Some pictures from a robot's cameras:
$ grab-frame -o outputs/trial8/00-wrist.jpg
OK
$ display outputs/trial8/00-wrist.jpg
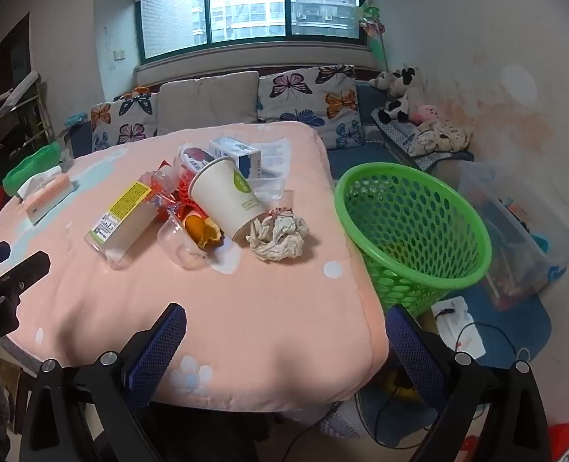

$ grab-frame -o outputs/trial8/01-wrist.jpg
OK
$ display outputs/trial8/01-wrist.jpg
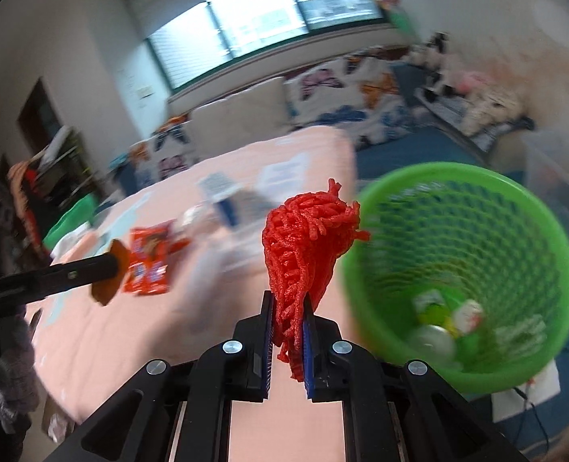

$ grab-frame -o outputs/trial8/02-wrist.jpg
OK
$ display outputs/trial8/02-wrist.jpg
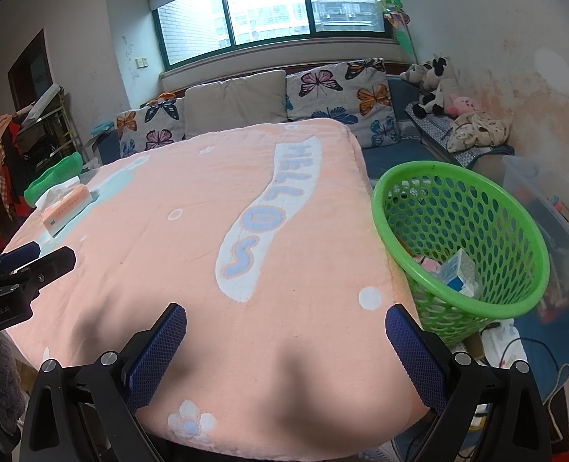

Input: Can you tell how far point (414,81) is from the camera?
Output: 42.3 in, roughly.
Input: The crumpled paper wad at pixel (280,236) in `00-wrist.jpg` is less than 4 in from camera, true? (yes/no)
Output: No
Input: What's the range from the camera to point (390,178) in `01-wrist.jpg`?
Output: Approximately 10.9 in.
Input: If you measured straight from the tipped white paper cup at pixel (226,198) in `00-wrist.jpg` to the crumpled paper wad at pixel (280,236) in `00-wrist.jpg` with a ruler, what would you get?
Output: Around 2.9 in, point to point.
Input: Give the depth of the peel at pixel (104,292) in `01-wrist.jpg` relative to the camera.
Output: Maybe 6.0 in.
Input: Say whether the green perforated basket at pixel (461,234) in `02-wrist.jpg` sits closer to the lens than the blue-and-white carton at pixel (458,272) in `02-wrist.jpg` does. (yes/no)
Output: No
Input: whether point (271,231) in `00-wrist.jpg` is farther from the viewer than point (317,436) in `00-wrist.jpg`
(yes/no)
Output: No
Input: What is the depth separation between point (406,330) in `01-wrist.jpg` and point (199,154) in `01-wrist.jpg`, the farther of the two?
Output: Point (199,154) in `01-wrist.jpg` sits 38.7 in further back.
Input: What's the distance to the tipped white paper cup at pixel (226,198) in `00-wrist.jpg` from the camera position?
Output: 10.6 in from the camera.
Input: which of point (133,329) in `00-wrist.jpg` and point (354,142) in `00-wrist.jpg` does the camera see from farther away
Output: Point (354,142) in `00-wrist.jpg` is the more distant one.
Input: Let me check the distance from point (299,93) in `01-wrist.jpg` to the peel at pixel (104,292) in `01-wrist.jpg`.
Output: About 47.1 in, straight-line.
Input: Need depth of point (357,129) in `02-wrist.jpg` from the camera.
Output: It's 45.3 in away.
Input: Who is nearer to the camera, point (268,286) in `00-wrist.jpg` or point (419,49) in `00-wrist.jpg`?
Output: Point (268,286) in `00-wrist.jpg`.
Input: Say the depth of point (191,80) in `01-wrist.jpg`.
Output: That's 72.8 in.
